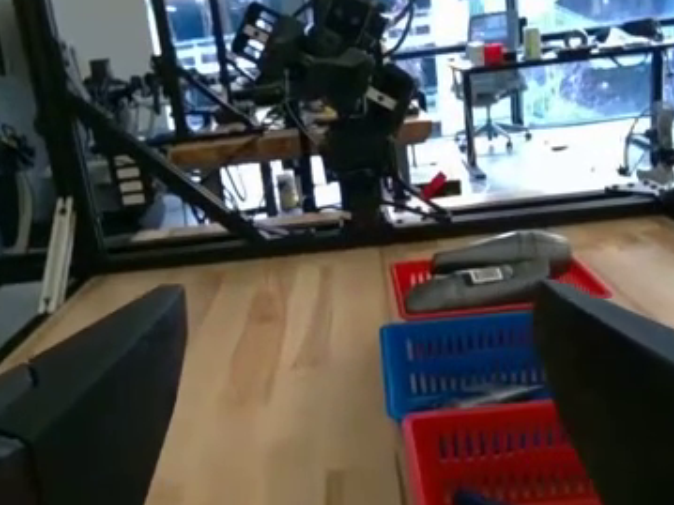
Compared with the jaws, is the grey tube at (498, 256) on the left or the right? right
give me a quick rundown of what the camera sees A light wooden tabletop with red and blue plastic baskets on its right side, one of them holding a grey item with a white label. Dark gripper fingers show at the left and right edges. Behind the table there's a black frame, some robotic equipment, and a desk and office chair near big windows.
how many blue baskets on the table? There's one blue basket on the table.
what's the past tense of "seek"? Sought
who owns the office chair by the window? I can't tell who owns the chair from a photo.
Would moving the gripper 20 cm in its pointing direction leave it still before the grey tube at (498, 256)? Yes.
